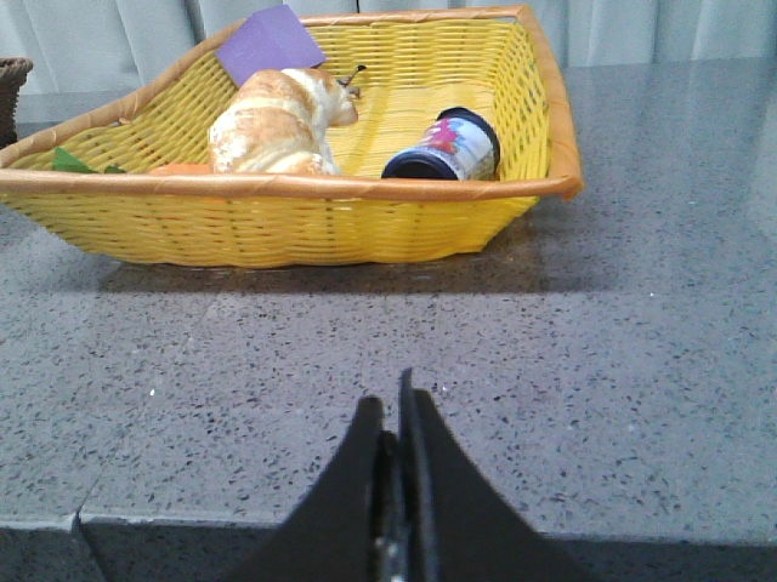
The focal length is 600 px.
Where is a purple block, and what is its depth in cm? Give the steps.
Pixel: (271, 41)
Edge pixels: (233, 78), (302, 27)
Size in pixels = √((302 - 233)² + (78 - 27)²) = 86 px
Real size ≈ 7.7 cm
Distance from the camera = focal length × real size / size in pixels = 600 × 7.7 / 86 = 53.7 cm
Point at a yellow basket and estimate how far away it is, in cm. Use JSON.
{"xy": [481, 60], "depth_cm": 56.4}
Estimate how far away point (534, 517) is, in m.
0.180
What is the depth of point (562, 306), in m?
0.274
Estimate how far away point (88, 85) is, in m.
0.762
